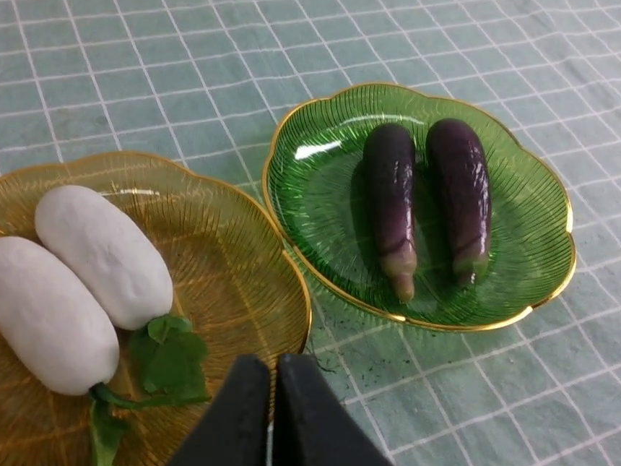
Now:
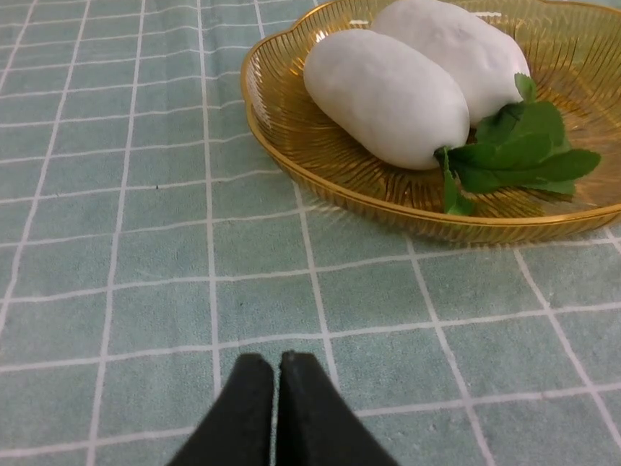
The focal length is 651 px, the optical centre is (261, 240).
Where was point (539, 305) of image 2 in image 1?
out of view
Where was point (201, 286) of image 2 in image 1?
out of view
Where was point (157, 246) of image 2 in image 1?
out of view
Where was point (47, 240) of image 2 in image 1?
out of view
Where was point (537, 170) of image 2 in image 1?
[170, 402]
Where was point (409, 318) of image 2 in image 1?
out of view
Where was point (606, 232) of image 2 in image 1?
hidden
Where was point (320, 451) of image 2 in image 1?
on the gripper
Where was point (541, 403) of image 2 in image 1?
out of view
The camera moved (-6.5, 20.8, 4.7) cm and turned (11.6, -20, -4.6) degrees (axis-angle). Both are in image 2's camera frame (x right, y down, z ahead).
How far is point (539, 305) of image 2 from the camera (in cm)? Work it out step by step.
Match in image 1: out of view, so can't triangulate
Depth by eye ≈ 28.3 cm
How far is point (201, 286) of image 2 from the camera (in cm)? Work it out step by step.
Match in image 1: out of view, so can't triangulate
Depth by eye ≈ 30.3 cm
